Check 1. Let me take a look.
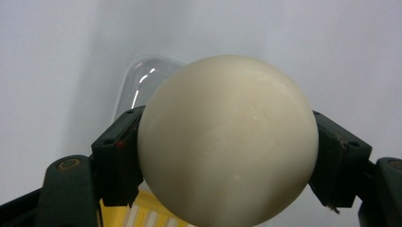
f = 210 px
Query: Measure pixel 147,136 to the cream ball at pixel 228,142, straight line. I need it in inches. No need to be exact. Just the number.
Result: 1
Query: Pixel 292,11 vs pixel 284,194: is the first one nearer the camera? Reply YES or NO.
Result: NO
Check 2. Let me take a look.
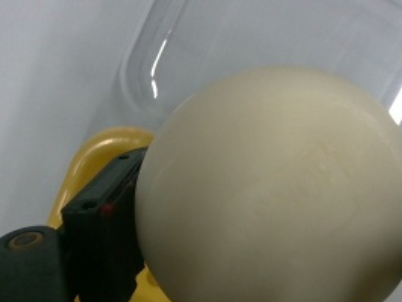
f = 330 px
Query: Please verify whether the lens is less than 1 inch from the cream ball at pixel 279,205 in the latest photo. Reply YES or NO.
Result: NO
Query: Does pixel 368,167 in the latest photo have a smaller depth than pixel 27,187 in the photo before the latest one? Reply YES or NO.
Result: YES
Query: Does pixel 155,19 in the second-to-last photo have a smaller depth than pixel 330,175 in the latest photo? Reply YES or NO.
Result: NO
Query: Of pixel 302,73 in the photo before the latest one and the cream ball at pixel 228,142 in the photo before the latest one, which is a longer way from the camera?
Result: pixel 302,73 in the photo before the latest one
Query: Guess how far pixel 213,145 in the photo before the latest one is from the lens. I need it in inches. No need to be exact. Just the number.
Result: 3
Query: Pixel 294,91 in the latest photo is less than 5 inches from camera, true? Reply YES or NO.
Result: YES
